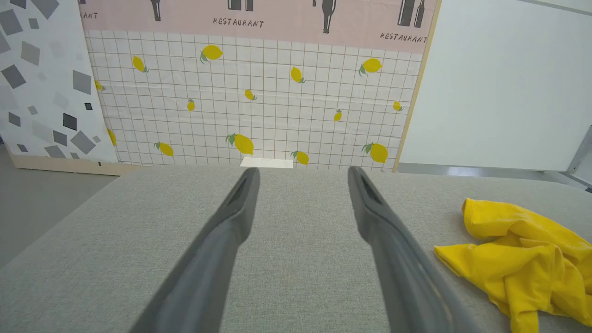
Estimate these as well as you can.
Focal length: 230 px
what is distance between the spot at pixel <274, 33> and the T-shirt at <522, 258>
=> ~84.9cm
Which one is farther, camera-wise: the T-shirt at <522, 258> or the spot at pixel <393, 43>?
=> The spot at pixel <393, 43>
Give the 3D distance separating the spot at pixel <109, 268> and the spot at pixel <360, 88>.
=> ~87.8cm
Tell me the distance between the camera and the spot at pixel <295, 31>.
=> ~79.2cm
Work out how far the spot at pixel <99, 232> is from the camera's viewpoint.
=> ~28.9cm
